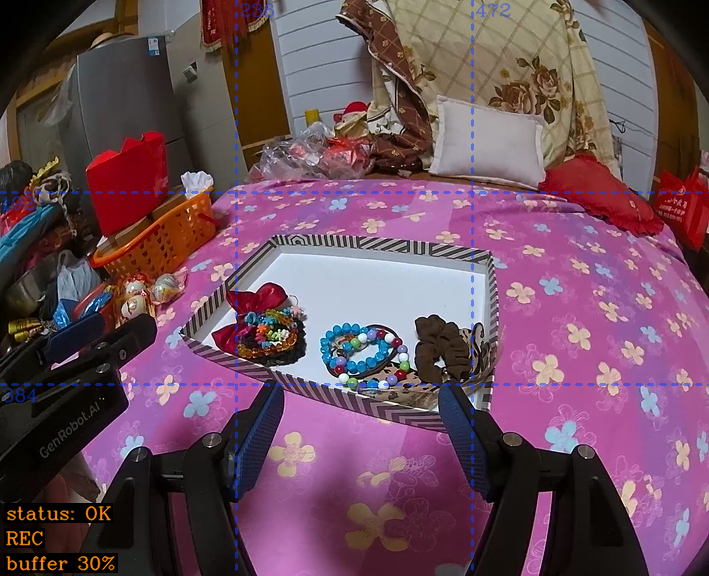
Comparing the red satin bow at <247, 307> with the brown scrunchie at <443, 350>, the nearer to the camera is the brown scrunchie.
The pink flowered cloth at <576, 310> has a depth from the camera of 0.268 m.
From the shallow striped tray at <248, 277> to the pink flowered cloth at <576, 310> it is 0.459 m.
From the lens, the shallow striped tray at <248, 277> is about 0.380 m away.
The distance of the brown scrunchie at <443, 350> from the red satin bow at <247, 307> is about 0.231 m.
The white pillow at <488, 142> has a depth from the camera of 0.717 m.
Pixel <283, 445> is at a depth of 0.208 m.
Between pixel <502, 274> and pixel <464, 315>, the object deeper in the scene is pixel <502, 274>.
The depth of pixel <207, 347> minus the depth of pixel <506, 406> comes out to 0.051 m.
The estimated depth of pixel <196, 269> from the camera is 0.465 m.
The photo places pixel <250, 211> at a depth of 0.638 m.
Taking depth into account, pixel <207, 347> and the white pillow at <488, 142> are 0.982 m apart.
